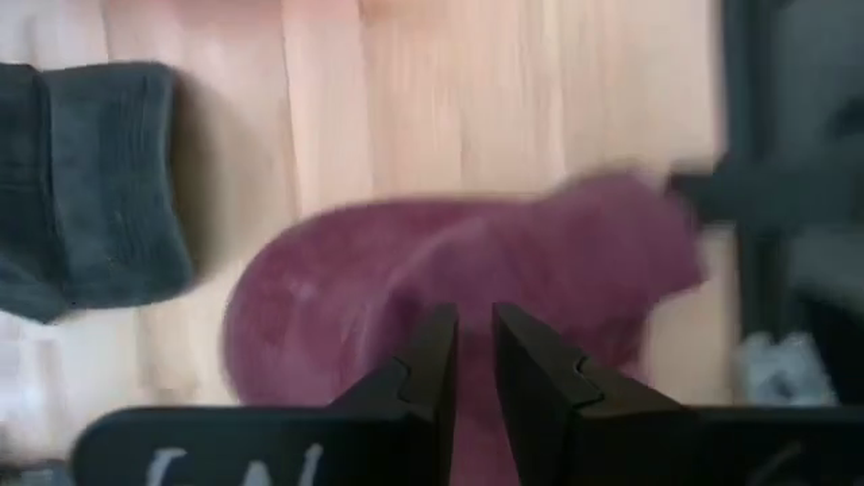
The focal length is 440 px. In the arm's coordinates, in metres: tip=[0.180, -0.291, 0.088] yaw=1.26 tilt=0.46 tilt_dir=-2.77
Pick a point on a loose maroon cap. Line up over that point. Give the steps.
Loose maroon cap: pixel (446, 272)
Where the gripper would land: (523, 286)
Gap right in the image ~ -0.022 m
Gap up in the image ~ 0.010 m
Image right, in the arm's axes = (cos(yaw), sin(yaw)) = (cos(1.26), sin(1.26)) = (0.306, 0.952)
Image up, in the arm's axes = (-sin(yaw), cos(yaw)) = (-0.952, 0.306)
Move = gap right * image right + gap up * image up = -0.022 * (0.306, 0.952) + 0.010 * (-0.952, 0.306) = (-0.016, -0.018) m
Goal = tip + move = (0.180, -0.291) + (-0.016, -0.018) = (0.164, -0.309) m
Distance to move = sqrt((-0.016)**2 + (-0.018)**2) = 0.024 m
Lined up before moving (within 0.02 m)? 0.024 >= 0.02, so no
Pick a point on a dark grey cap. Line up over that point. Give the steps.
Dark grey cap: pixel (88, 203)
Where the gripper would land: (523, 286)
Gap right in the image ~ -0.231 m
Gap up in the image ~ 0.043 m
Image right, in the arm's axes = (cos(yaw), sin(yaw)) = (cos(1.26), sin(1.26)) = (0.306, 0.952)
Image up, in the arm's axes = (-sin(yaw), cos(yaw)) = (-0.952, 0.306)
Move = gap right * image right + gap up * image up = -0.231 * (0.306, 0.952) + 0.043 * (-0.952, 0.306) = (-0.112, -0.207) m
Goal = tip + move = (0.180, -0.291) + (-0.112, -0.207) = (0.068, -0.498) m
Distance to move = sqrt((-0.112)**2 + (-0.207)**2) = 0.235 m
Lined up before moving (within 0.02 m)? 0.235 >= 0.02, so no
